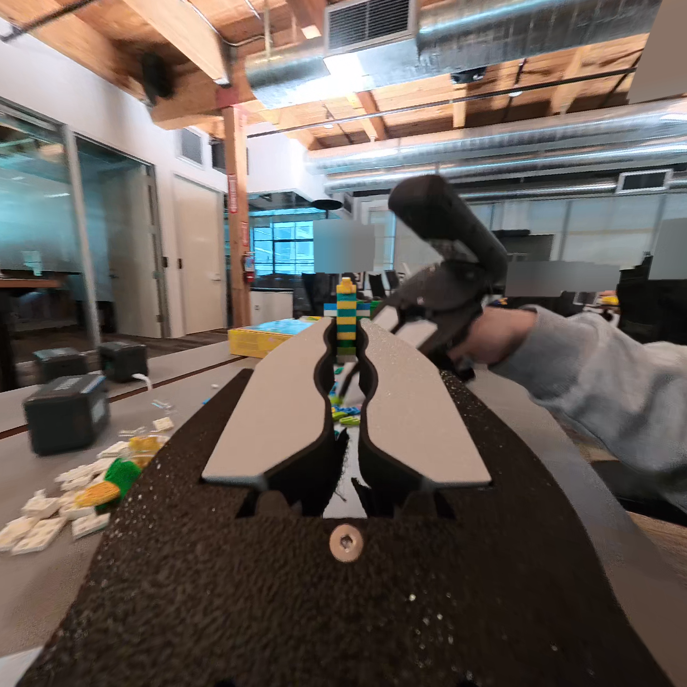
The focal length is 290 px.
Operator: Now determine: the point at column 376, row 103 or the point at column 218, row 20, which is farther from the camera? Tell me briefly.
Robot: The point at column 376, row 103, I'd say.
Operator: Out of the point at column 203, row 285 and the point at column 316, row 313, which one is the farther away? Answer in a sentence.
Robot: I think the point at column 203, row 285.
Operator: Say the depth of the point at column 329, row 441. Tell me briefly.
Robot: Maybe 0.08 m.
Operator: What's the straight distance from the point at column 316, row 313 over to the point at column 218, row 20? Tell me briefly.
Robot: Looks like 3.20 m.
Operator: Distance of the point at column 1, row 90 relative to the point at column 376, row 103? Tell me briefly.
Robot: Somewhere around 4.06 m.
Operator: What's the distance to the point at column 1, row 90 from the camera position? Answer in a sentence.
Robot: That's 2.55 m.
